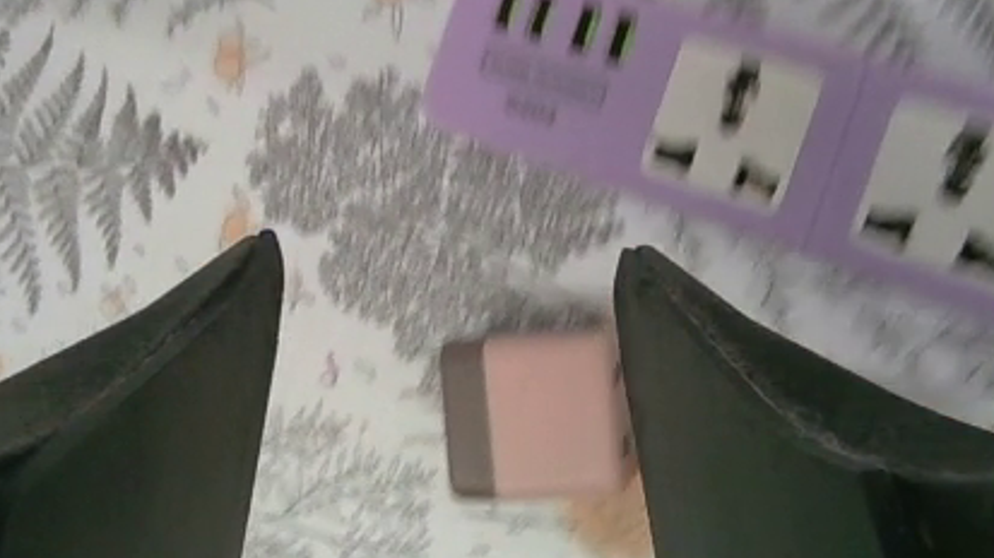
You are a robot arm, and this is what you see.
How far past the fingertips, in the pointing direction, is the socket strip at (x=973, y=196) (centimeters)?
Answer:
4.0 cm ahead.
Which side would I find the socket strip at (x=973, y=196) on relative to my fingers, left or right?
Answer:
It's right for the socket strip at (x=973, y=196).
